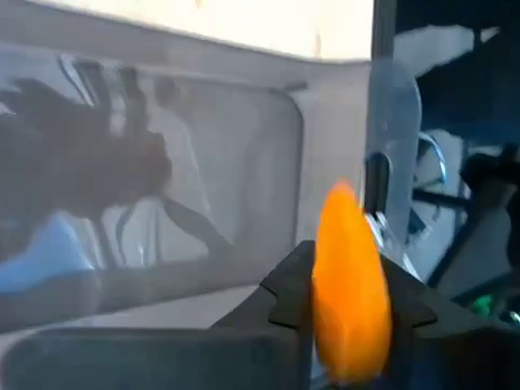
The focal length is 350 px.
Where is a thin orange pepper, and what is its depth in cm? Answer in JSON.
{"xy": [351, 284], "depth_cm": 7.2}
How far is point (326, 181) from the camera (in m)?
0.24
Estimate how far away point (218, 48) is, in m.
0.18
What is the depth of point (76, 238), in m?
0.16
